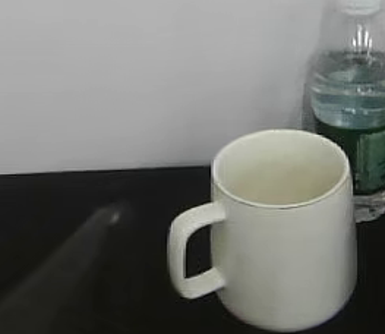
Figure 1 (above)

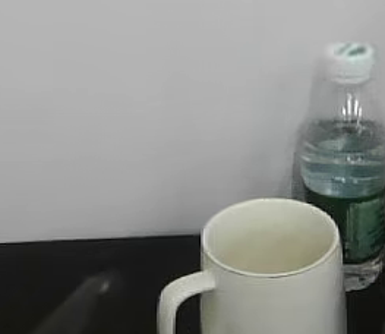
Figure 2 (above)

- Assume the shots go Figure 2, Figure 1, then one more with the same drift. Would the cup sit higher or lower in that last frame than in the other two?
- Higher.
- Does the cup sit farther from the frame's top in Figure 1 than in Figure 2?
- No.
